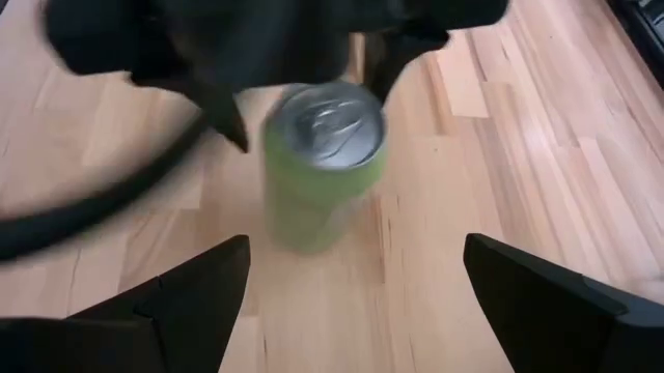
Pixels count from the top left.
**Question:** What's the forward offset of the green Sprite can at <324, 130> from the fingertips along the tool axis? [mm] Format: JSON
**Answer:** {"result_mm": 61}

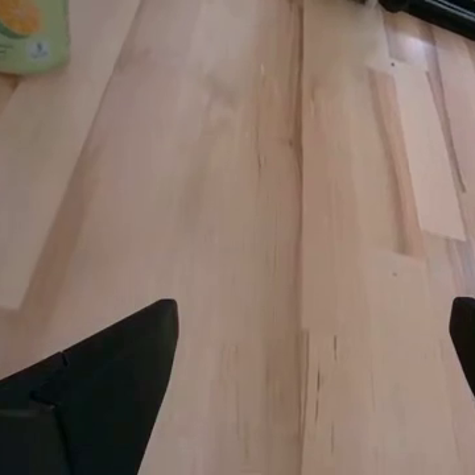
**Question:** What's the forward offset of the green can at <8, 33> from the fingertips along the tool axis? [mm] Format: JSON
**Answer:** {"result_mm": 166}

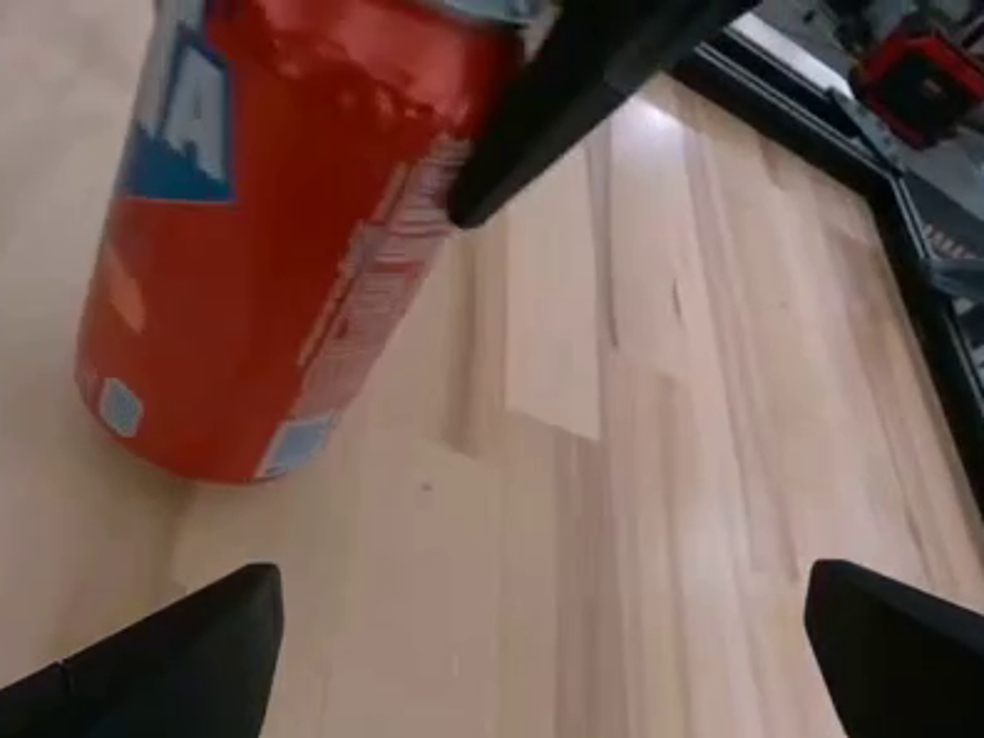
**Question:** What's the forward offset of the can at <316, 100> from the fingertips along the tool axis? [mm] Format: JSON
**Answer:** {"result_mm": 41}

